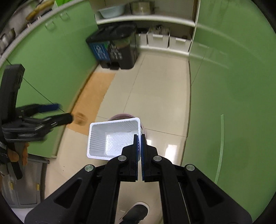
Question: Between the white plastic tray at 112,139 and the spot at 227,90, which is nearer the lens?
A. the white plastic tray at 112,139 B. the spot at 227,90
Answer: A

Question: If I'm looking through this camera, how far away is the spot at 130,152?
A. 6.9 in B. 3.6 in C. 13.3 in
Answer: B

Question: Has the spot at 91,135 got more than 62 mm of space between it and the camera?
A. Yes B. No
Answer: A

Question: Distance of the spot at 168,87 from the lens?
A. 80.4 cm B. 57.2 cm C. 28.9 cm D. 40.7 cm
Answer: A

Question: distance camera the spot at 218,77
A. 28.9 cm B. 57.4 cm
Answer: A

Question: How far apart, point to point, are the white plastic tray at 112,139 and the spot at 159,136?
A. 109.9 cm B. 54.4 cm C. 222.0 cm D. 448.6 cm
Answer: B

